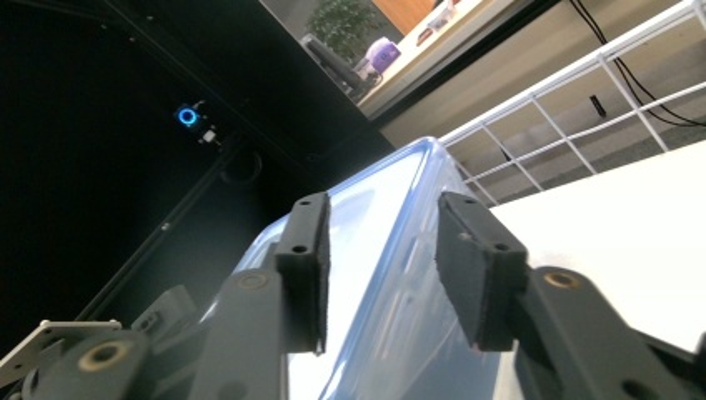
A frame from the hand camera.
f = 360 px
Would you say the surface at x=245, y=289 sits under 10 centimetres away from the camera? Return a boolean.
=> true
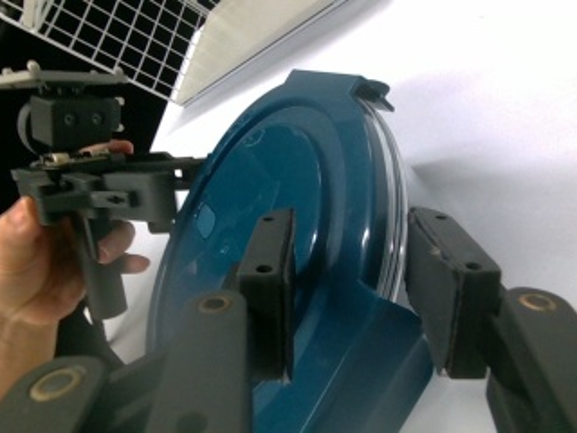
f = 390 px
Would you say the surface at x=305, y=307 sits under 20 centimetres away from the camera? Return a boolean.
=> true
